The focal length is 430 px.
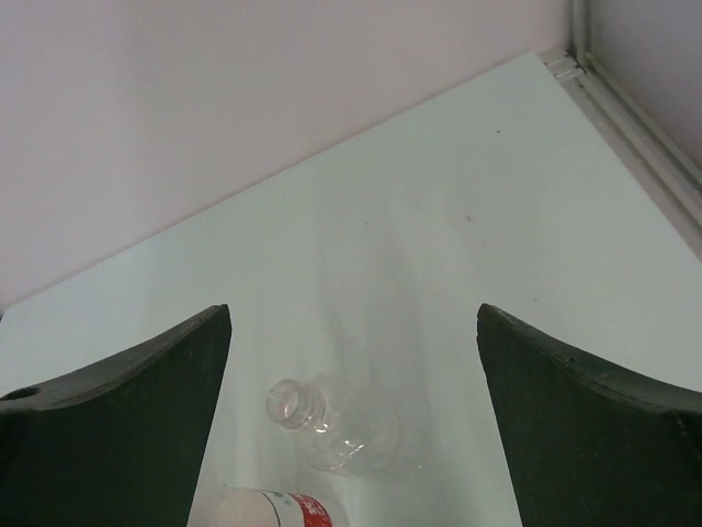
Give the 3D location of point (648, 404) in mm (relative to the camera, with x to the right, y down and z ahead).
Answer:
(46, 22, 67)

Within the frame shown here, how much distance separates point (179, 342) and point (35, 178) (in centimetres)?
72.1

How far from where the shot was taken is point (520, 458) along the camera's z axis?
0.111 meters

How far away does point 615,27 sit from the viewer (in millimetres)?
503

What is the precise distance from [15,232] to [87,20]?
1.412 ft

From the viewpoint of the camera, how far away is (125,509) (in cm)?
8.4

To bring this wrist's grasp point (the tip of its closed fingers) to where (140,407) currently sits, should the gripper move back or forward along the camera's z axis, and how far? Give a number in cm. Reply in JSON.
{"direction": "back", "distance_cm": 6.1}

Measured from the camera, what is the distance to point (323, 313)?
53.0cm

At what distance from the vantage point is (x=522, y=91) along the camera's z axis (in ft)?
1.873

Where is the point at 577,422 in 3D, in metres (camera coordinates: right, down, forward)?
(0.043, 0.030, 0.082)

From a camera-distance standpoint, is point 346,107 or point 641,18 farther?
point 346,107

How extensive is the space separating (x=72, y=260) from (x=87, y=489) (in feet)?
2.910

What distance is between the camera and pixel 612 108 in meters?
0.514

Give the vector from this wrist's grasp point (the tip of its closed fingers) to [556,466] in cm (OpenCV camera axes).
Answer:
(4.4, 2.6, -5.8)

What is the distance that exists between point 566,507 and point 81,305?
0.869m

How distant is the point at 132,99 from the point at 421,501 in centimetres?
59.9

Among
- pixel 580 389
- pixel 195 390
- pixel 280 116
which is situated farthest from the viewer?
pixel 280 116

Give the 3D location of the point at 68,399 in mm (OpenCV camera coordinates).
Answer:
(-49, 22, 72)

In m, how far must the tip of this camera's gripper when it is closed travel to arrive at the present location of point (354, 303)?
0.369

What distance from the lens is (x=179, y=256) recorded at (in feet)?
2.341

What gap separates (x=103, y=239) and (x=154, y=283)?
16.4 cm

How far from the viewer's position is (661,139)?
468 millimetres

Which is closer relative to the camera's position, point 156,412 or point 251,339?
point 156,412

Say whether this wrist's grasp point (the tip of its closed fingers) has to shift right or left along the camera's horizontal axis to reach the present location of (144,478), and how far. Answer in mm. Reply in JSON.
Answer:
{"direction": "left", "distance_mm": 44}

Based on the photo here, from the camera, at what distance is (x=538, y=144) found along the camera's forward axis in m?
0.519

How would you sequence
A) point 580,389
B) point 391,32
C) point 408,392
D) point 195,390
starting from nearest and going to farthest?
point 580,389 → point 195,390 → point 408,392 → point 391,32

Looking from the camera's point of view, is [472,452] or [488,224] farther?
[488,224]
